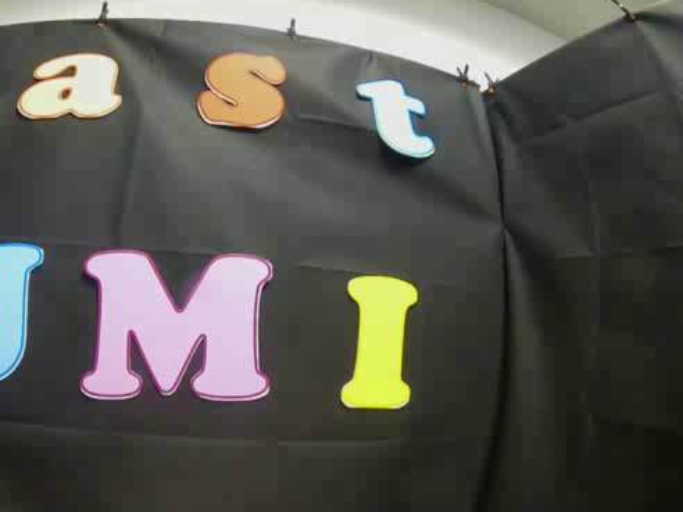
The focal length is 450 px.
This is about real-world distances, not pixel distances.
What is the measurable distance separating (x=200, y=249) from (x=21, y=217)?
373mm

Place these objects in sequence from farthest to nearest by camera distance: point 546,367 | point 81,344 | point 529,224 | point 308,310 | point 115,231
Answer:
1. point 529,224
2. point 546,367
3. point 308,310
4. point 115,231
5. point 81,344

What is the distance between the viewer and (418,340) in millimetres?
1008

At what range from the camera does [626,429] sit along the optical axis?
2.536ft

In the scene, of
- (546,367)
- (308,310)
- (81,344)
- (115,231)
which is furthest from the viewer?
(546,367)

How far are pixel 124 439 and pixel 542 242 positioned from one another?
1127 millimetres

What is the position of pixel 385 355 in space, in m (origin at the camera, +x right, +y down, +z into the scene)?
(0.098, 0.241, 0.959)

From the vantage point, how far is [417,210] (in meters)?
1.115

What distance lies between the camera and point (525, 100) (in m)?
1.308

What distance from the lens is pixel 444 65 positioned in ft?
4.825

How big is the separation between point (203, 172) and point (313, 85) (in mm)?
426

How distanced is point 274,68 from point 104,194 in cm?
57.6

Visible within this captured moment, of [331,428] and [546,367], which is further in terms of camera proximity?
[546,367]

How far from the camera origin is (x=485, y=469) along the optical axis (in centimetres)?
101.5

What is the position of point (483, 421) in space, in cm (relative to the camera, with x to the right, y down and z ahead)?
(37.6, 44.7, 104.1)

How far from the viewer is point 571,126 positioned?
1139 mm

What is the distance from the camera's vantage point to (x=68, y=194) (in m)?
0.784

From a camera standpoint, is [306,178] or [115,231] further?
[306,178]

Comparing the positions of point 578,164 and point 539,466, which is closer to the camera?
point 539,466

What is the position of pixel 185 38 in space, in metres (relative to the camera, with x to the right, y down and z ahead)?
(-0.344, -0.662, 0.995)

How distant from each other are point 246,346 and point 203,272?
184 millimetres

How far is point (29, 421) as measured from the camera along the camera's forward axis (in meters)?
0.635

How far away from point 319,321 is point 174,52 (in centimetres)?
82.0
